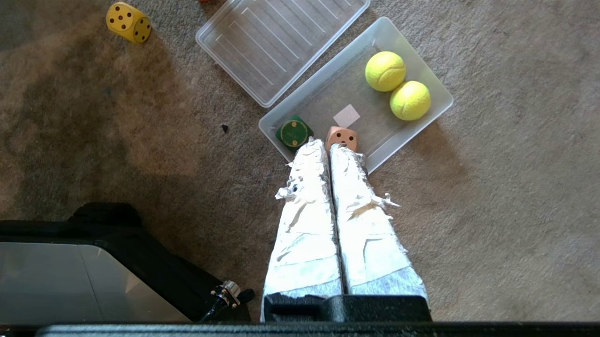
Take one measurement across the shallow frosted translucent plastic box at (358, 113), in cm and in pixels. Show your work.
True size ≈ 20.5 cm
Edges: (320, 69), (393, 154)
Apparent size = √((393 − 320)² + (154 − 69)²) = 112 px
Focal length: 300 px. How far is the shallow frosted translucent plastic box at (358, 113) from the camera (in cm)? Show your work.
Distance = focal length × true size ÷ apparent size = 300 × 20.5 ÷ 112 = 54.9 cm
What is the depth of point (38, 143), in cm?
57.8
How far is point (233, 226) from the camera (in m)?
0.582
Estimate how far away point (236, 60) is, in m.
0.561
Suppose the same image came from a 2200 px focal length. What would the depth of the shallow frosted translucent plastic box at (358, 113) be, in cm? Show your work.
Distance = focal length × true size ÷ apparent size = 2200 × 20.5 ÷ 112 = 402.7 cm
